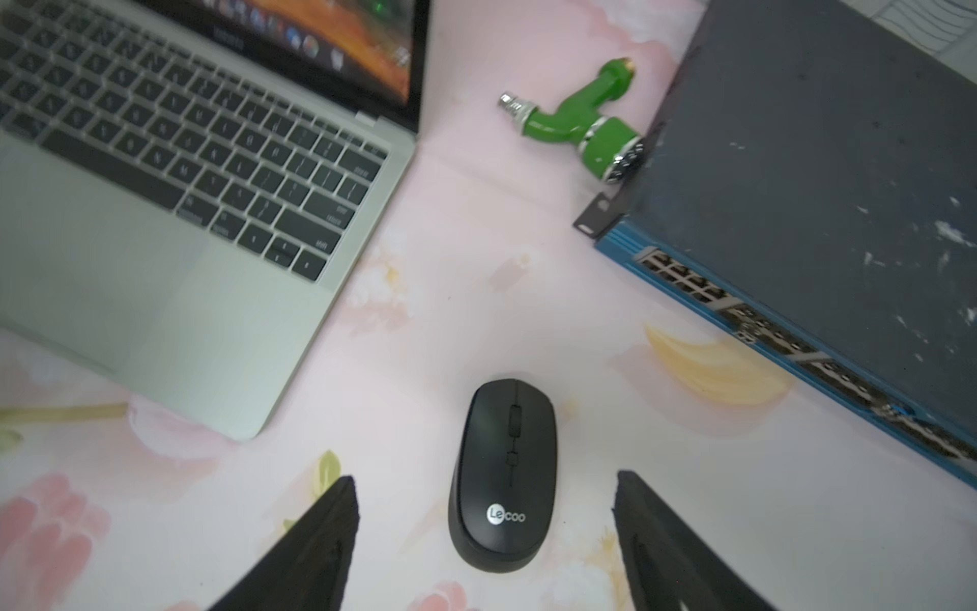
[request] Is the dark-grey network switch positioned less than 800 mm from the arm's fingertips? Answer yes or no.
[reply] yes
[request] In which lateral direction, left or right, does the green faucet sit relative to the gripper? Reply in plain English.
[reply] From what I can see, right.
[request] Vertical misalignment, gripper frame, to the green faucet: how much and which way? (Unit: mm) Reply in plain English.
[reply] 83 mm up in the wrist view.
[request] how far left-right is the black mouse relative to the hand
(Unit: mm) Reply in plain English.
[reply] About 9 mm to the right.
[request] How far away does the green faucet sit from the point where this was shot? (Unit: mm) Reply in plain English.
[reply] It's about 257 mm away.
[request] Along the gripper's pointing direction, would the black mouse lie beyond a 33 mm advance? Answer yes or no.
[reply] yes
